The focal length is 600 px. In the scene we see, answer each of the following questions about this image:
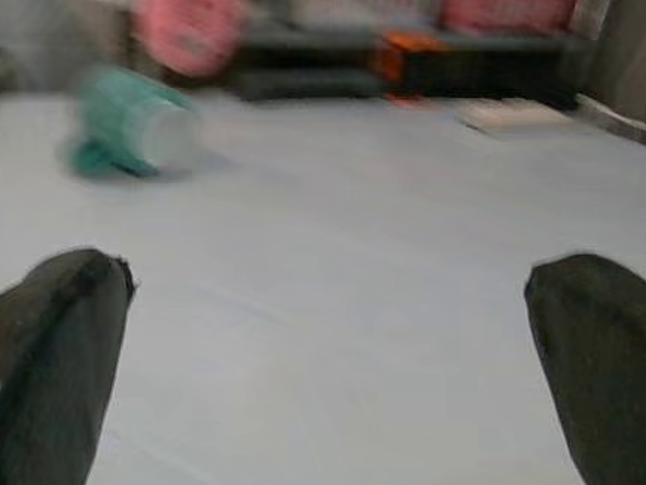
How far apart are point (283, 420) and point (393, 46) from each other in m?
0.679

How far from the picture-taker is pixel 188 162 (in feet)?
1.813

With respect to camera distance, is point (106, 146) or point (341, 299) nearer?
point (341, 299)

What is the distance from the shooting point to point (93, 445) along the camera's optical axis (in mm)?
85

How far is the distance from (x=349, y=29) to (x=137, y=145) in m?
0.499

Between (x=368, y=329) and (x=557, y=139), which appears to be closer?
(x=368, y=329)

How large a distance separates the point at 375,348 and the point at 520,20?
33.13 inches

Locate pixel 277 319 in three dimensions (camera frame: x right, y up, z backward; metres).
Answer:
(-0.025, -0.042, -0.328)

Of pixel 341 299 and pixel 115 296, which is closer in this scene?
pixel 115 296

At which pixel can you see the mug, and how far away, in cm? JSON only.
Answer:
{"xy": [131, 119], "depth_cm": 47.3}

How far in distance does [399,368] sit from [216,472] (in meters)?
0.108

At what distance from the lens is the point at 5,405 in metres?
0.058

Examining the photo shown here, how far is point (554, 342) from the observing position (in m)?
0.095

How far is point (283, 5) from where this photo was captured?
33.89 inches

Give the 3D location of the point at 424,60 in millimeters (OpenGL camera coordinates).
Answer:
(136, 246, -819)

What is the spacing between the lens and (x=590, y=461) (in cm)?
8.5

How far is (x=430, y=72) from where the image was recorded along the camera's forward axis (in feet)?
2.713

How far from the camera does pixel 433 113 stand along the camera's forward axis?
805 millimetres
